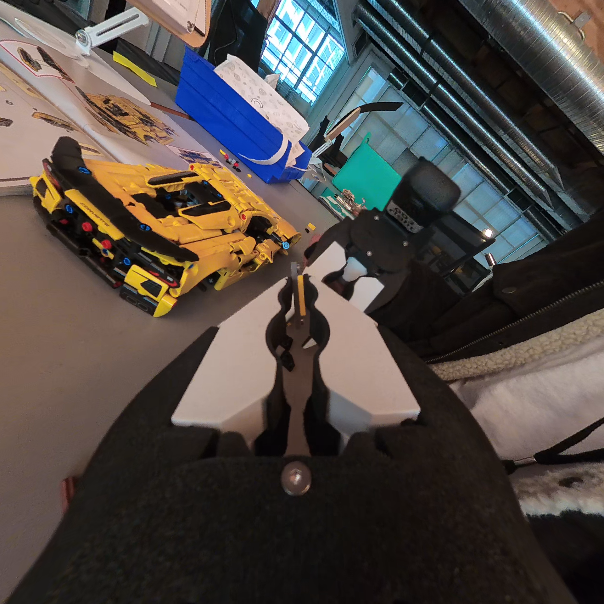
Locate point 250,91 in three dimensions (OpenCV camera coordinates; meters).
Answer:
(-0.123, -0.506, 0.608)

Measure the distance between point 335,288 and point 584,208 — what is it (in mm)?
6014

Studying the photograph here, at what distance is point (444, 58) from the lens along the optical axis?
4.088 meters

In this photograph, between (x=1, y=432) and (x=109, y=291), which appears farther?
(x=109, y=291)

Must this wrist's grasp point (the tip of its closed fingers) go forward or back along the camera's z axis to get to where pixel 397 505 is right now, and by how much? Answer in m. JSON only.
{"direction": "back", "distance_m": 0.107}

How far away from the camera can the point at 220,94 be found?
0.522m

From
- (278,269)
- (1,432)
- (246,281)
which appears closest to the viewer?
(1,432)

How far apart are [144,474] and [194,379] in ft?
0.082

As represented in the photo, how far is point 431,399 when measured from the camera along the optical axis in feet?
0.227

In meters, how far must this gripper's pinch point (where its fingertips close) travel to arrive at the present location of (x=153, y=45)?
5.285

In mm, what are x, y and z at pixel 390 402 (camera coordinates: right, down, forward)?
(24, 27, 68)

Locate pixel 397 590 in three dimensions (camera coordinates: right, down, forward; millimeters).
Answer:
(14, 43, 38)

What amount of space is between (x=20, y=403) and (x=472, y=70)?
615.1 centimetres

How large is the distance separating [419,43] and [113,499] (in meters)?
6.364

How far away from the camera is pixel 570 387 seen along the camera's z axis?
234 millimetres

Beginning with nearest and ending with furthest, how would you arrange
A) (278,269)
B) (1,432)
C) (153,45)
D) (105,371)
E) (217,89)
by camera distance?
(1,432) → (105,371) → (278,269) → (217,89) → (153,45)

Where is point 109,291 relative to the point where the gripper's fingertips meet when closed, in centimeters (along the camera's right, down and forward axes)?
(-12.9, 0.7, 1.6)

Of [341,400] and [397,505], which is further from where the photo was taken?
[341,400]

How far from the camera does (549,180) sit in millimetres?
4253

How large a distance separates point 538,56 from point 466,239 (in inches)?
113.40

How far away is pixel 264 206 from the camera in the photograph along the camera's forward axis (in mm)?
266

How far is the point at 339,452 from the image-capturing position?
0.598ft

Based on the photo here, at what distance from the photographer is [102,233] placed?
15.8 cm

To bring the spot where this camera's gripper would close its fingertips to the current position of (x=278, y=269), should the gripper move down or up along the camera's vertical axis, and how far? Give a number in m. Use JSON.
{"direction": "up", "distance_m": 0.029}

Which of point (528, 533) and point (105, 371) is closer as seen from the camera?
point (528, 533)

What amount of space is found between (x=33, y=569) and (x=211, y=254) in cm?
16.9

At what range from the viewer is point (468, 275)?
3.545 metres
